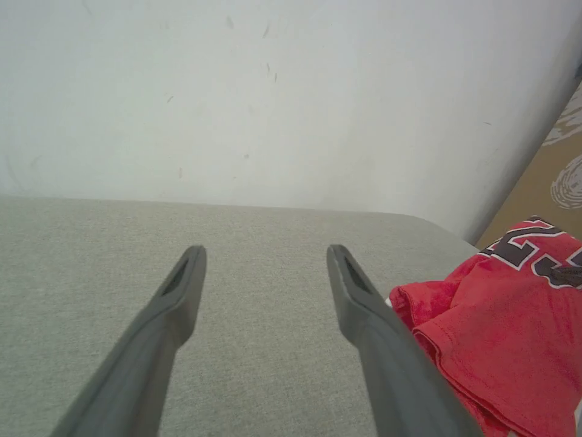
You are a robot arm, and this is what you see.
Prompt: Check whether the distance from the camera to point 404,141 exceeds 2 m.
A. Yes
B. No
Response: B

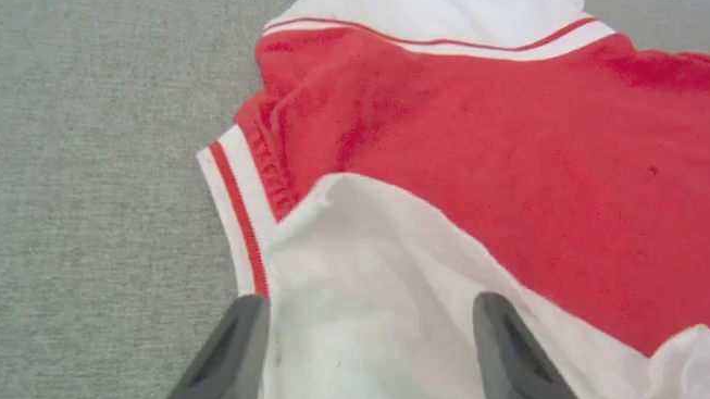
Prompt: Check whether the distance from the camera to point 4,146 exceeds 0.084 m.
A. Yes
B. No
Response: A

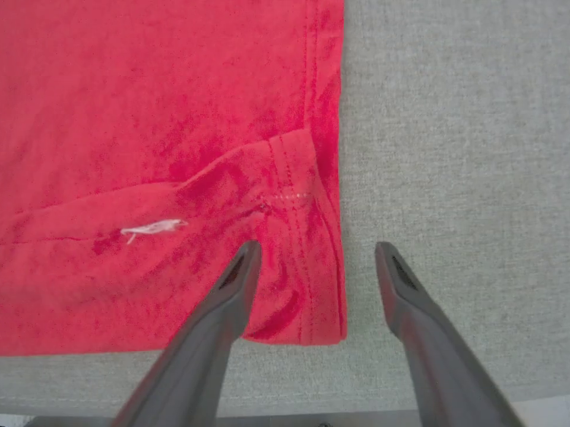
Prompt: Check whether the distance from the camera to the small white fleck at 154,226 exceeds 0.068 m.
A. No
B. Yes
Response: B

